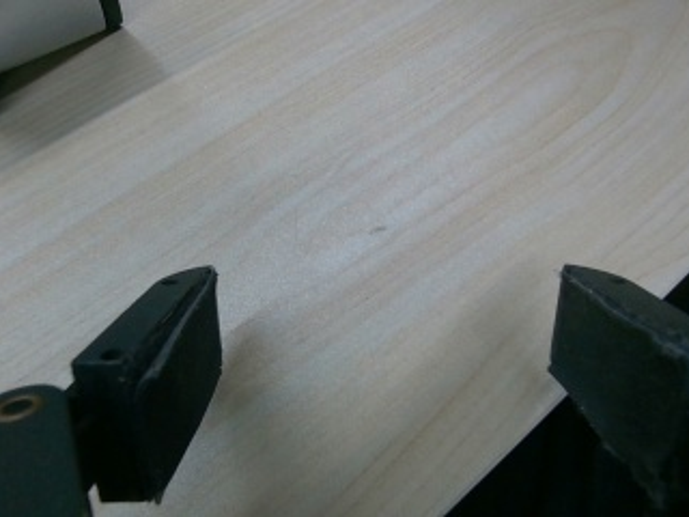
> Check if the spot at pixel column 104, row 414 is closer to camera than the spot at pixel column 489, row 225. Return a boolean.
True
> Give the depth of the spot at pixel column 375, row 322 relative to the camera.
11.4 centimeters.
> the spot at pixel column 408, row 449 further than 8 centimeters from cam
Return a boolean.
True
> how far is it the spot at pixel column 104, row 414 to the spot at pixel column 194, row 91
10.8 centimeters.
